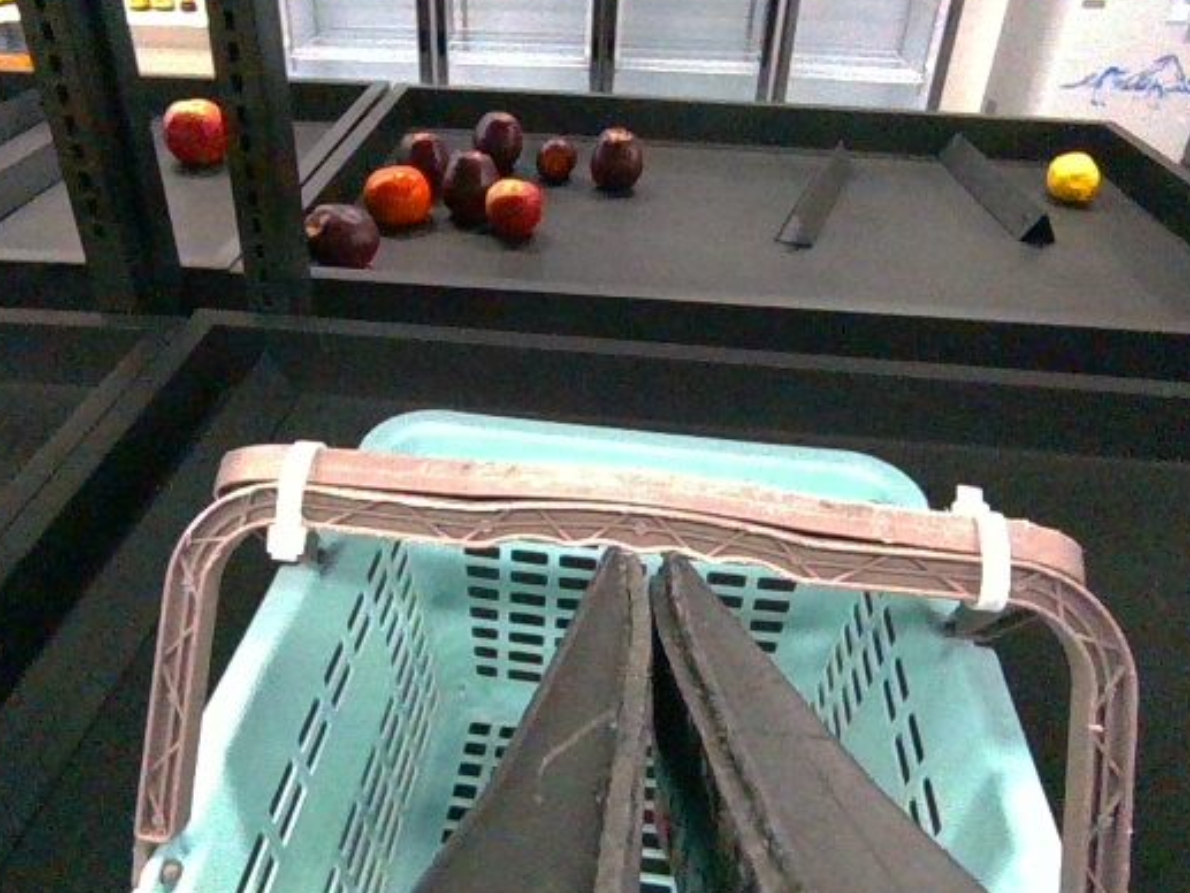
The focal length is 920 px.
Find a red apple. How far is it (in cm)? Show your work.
Location: (516, 203)
Endpoints: (514, 180), (514, 238)
Span in pixels = 238 - 180 = 58 px
Actual span ≈ 7.4 cm
Distance = focal length × actual span / span in pixels = 920 × 7.4 / 58 = 117.4 cm
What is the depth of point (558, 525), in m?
0.27
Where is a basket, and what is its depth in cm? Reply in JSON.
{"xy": [387, 663], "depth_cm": 45.4}
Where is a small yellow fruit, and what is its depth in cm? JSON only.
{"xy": [1073, 176], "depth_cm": 132.7}
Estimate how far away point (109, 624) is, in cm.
60.3
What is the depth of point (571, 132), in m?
1.57
